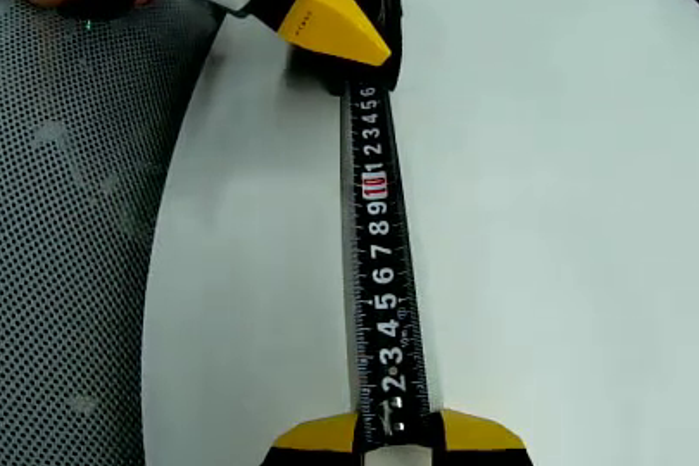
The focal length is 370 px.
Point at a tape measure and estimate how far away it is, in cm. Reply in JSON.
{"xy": [392, 396], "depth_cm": 11.1}
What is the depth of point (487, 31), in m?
0.219
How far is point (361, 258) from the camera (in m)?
0.135
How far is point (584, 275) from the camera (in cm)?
15.0
